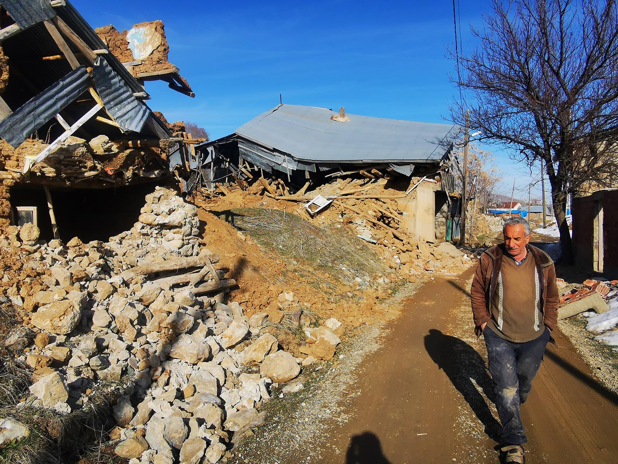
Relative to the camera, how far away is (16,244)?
487 cm

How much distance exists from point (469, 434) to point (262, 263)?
5341 millimetres

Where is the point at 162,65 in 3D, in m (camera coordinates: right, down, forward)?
(-3.80, -4.33, 10.21)

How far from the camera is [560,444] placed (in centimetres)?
354

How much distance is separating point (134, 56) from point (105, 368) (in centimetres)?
925

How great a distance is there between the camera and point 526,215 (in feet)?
162

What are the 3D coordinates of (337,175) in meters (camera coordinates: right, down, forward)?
(1.18, -2.32, 16.16)

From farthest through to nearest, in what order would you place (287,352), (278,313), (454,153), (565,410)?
(454,153) → (278,313) → (287,352) → (565,410)

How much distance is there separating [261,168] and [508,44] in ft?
35.2

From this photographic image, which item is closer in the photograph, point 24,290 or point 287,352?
point 24,290

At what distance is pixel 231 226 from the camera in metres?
9.49

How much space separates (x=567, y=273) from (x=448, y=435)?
401 inches

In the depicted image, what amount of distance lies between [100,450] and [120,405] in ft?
1.61

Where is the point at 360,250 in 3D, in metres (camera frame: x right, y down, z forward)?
(1.63, 0.59, 12.38)

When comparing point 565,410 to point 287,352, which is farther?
point 287,352

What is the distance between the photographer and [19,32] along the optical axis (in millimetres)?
5221

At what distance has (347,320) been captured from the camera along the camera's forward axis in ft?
23.8

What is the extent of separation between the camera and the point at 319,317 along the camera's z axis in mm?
7027

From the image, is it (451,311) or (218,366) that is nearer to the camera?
(218,366)

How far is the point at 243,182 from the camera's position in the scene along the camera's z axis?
18.3 metres

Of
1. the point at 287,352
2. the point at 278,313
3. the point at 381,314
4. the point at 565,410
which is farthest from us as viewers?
the point at 381,314

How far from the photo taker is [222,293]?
21.5 ft

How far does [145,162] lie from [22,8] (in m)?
2.74
